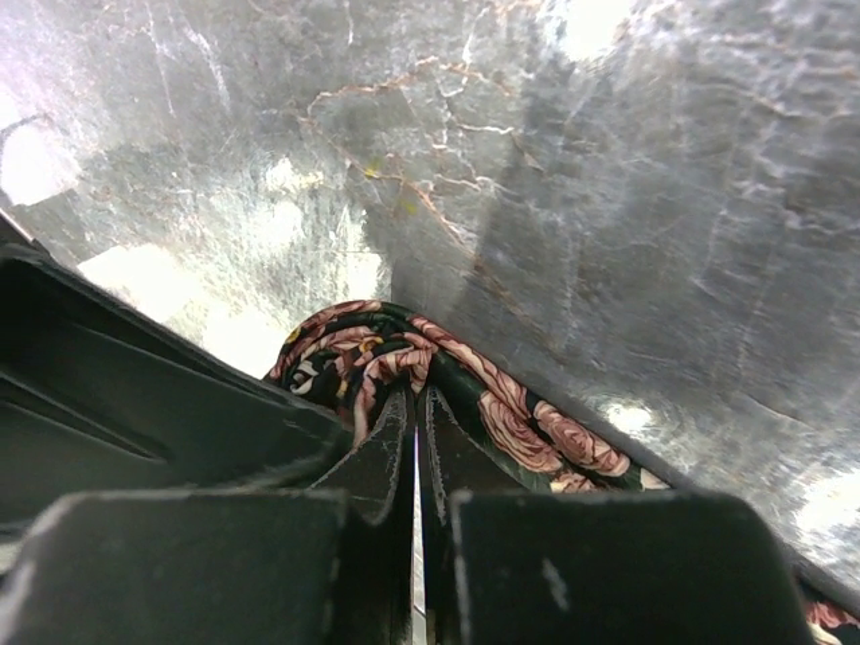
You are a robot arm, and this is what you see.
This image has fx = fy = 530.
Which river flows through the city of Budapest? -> The Danube
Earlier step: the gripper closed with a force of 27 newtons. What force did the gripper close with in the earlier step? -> 27 newtons
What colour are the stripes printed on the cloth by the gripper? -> The cloth isn't striped; it has a pattern of pinkish flowers on a dark background.
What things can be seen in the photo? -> Dark gripper fingers, a dark floral-patterned fabric, another black object at the left, and a scratched grey surface.
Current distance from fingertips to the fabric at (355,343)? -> 2.4cm
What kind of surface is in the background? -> A scuffed, shiny grey surface
